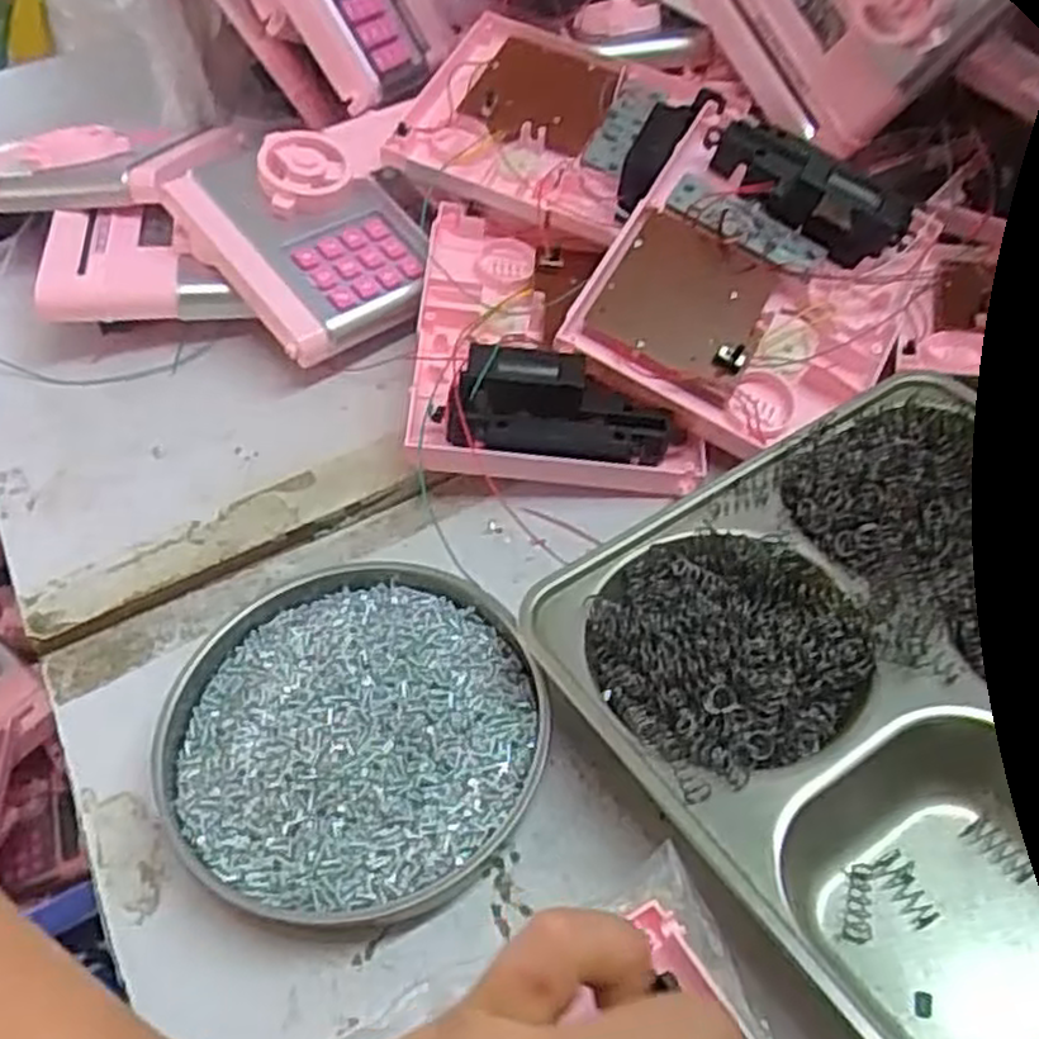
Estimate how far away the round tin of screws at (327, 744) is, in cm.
34.4
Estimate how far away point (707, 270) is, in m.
0.422
